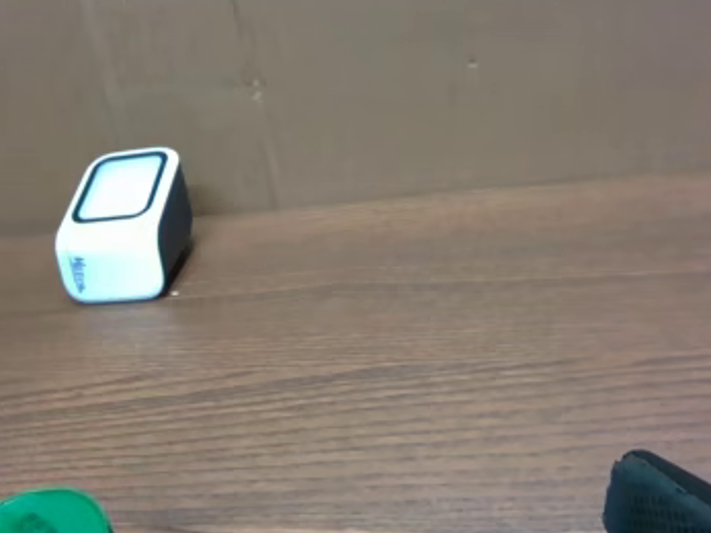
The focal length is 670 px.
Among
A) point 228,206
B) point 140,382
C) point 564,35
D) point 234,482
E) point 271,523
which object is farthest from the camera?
point 228,206

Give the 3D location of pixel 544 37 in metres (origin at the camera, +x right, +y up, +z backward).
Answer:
(0.154, 0.189, -0.555)

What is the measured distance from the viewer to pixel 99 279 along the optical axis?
0.518m

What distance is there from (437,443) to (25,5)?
540 mm

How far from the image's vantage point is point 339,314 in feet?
1.547

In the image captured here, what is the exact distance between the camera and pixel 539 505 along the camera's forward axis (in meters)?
0.312

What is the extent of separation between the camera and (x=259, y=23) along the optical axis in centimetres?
57.3

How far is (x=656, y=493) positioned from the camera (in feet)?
0.286

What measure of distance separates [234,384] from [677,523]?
1.162 feet

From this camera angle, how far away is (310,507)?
325mm

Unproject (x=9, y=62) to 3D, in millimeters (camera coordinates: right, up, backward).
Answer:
(-340, 200, -615)

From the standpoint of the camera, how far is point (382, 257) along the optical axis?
1.760 feet

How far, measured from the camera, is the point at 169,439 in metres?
0.379

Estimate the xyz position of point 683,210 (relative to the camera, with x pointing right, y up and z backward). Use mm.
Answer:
(252, 44, -536)

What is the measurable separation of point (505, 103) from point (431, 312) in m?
0.226

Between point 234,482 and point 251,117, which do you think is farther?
point 251,117

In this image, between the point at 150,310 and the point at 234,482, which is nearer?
the point at 234,482

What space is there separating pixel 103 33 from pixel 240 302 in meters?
0.298

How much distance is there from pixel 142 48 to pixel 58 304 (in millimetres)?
246

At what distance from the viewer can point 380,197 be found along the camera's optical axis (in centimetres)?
63.8

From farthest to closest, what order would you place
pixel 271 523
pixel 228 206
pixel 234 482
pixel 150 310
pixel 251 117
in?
pixel 228 206 > pixel 251 117 > pixel 150 310 > pixel 234 482 > pixel 271 523

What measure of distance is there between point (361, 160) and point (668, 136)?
26.2cm

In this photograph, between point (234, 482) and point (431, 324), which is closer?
point (234, 482)
